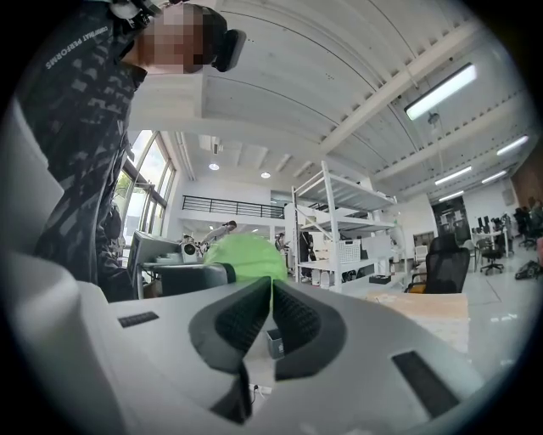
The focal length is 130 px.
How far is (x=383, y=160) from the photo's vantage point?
220.8 centimetres

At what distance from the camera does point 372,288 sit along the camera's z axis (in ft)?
3.959

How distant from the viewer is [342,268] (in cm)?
92.8

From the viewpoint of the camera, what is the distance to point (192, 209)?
20.878ft

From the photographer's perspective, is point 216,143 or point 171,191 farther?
point 171,191

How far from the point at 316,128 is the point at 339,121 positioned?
0.368m

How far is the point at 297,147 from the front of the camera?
1.849 metres

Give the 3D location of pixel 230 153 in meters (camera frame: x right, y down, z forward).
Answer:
(-1.883, -2.788, 5.223)

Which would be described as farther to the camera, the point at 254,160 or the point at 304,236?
the point at 254,160

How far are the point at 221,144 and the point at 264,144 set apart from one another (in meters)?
3.966

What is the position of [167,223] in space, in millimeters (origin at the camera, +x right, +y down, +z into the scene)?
(-4705, 353, 4793)

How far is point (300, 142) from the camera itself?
1855mm

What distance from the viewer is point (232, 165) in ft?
19.958

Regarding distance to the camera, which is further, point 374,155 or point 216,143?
point 216,143

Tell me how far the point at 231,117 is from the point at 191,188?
6.325m

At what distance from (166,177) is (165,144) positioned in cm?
167.8

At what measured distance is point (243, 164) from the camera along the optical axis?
6.034 m

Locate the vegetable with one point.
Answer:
(247, 257)
